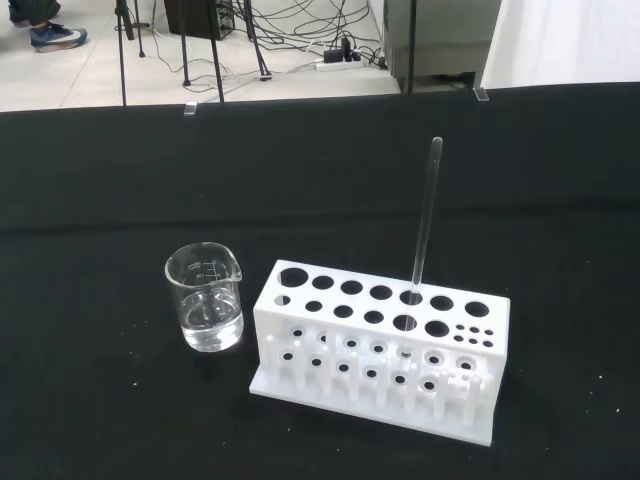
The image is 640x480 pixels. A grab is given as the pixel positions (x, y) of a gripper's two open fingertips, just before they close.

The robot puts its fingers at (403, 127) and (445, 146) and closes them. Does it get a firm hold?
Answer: No

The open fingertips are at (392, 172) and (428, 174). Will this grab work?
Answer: No

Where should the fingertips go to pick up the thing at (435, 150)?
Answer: [[416, 164], [451, 167]]

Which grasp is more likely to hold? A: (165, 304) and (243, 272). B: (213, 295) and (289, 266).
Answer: A

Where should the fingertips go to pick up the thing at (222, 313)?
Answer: [[159, 293], [249, 274]]

